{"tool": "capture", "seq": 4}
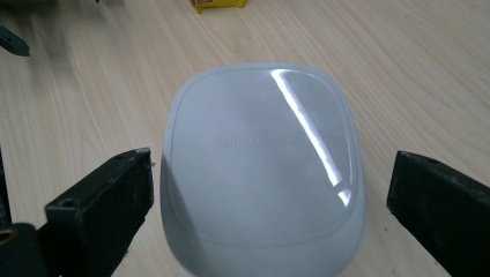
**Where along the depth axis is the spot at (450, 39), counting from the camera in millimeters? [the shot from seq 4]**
254

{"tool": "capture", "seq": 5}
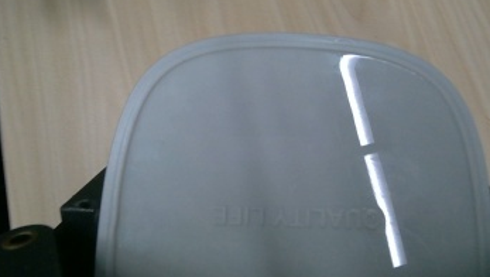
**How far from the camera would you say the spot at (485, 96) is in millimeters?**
189

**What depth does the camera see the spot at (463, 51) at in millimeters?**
196

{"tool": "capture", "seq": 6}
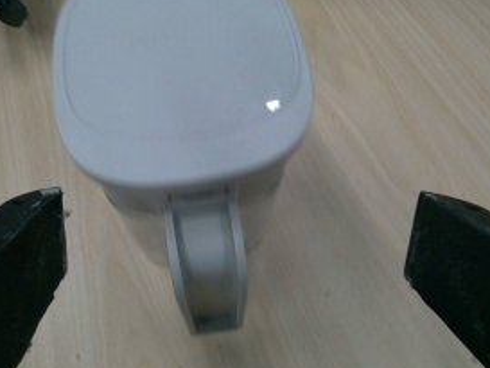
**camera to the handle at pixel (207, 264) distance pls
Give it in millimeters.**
118

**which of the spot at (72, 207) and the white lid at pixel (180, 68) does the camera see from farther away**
spot at (72, 207)

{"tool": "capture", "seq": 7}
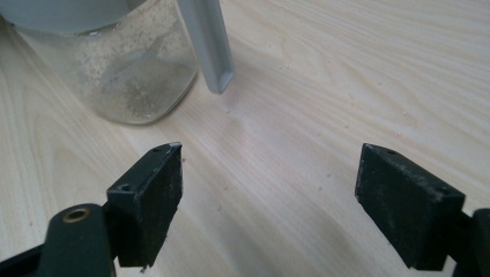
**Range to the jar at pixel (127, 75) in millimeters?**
135

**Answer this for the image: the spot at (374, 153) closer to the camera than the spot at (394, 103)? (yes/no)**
Yes

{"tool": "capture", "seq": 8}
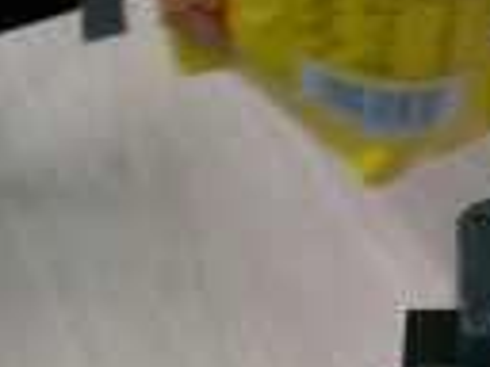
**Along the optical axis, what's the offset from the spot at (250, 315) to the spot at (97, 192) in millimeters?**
68

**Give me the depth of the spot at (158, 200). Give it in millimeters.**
333

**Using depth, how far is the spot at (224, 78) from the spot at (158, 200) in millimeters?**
80

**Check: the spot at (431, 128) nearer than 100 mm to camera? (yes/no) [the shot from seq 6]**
No

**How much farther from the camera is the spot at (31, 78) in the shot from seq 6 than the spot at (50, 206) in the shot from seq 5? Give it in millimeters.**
71

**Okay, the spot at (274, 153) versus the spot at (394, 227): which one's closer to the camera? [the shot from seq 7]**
spot at (394, 227)

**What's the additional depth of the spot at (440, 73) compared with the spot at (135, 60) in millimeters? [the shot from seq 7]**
38

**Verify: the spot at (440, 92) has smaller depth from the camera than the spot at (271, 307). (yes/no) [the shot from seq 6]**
No

